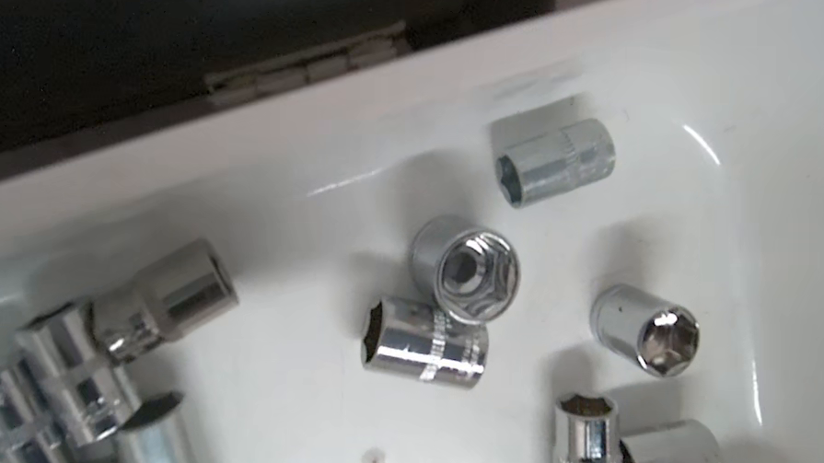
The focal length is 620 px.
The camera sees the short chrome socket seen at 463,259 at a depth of 0.13 m.
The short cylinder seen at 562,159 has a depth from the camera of 0.14 m.
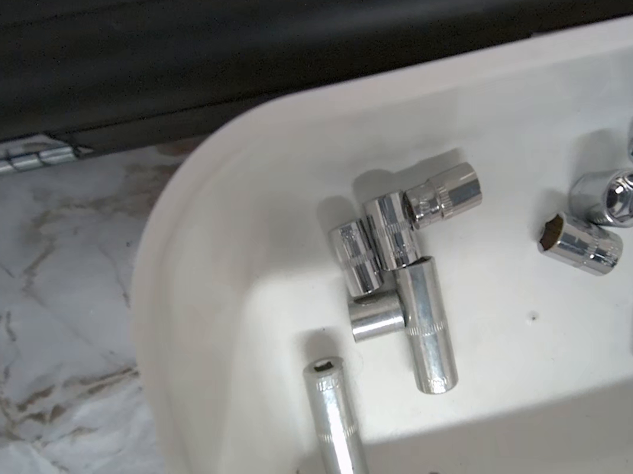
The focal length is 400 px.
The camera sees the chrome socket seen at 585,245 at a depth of 0.15 m.
